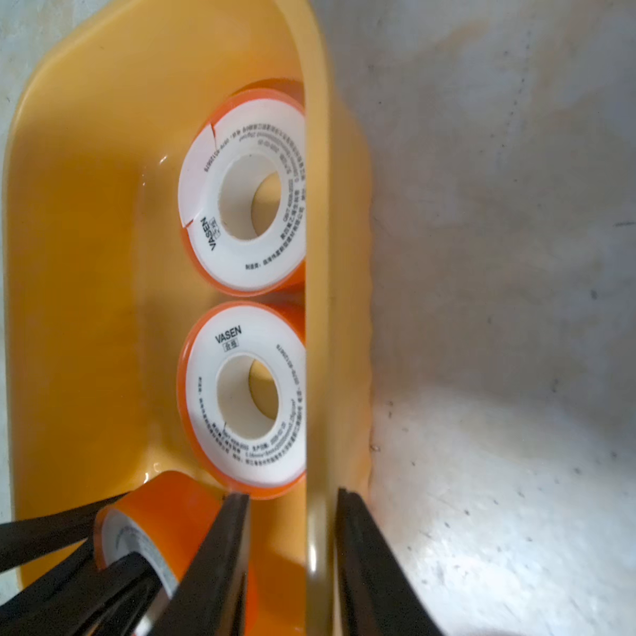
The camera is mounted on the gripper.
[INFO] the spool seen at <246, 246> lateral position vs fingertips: Left by 13 millimetres.
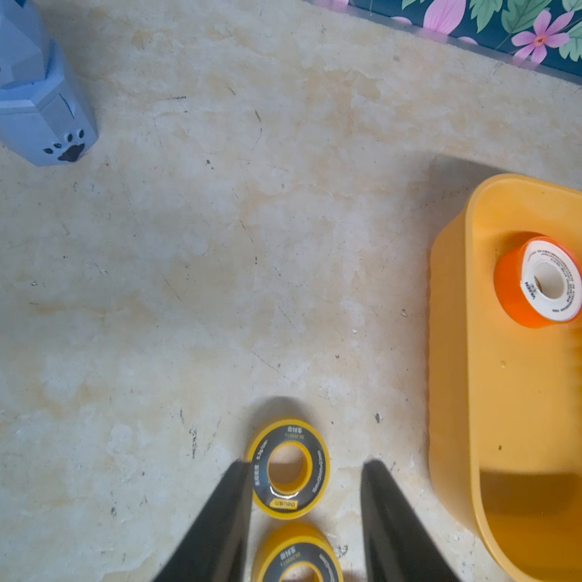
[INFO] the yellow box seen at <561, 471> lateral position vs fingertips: Right by 197 millimetres.
